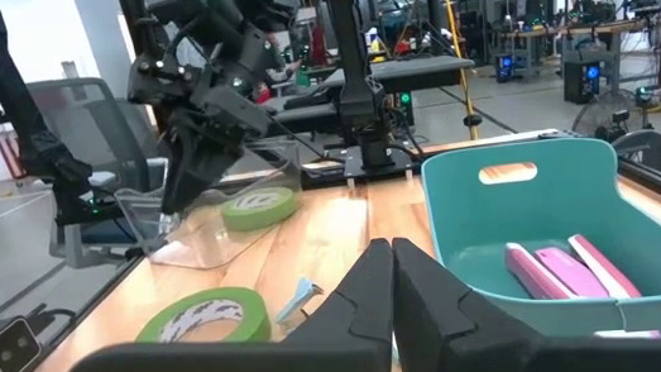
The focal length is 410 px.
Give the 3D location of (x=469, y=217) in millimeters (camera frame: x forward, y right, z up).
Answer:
(450, 156, -35)

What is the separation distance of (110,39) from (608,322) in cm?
559.5

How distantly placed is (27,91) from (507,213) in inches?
32.21

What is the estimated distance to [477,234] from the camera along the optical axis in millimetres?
455

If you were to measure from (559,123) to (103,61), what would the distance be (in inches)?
194.04

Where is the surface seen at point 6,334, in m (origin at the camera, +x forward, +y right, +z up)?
(0.391, -0.296, -0.136)

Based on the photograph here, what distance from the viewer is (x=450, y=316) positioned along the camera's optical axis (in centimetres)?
6.5

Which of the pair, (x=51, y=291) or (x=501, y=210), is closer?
(x=501, y=210)

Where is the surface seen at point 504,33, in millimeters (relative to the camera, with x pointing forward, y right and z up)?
(5050, 2217, 1933)

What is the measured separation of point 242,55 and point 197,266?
28.6 centimetres

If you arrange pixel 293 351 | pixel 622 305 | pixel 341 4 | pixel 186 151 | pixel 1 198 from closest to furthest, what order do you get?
1. pixel 293 351
2. pixel 622 305
3. pixel 186 151
4. pixel 341 4
5. pixel 1 198

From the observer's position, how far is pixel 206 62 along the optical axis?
405mm

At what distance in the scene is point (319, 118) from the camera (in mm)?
1281

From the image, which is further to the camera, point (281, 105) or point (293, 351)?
point (281, 105)

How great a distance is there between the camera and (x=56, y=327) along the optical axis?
467 mm

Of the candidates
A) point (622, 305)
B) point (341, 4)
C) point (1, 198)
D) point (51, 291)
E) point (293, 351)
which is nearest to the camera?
point (293, 351)

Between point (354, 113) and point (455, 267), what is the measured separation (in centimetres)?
35.8

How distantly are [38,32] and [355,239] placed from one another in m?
5.09

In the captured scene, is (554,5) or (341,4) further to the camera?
(554,5)

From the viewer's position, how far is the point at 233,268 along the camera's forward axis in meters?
0.54

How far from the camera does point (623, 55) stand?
14.460 ft

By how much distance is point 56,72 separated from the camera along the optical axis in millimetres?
4499

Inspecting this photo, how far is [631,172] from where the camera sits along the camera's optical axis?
1.871 feet
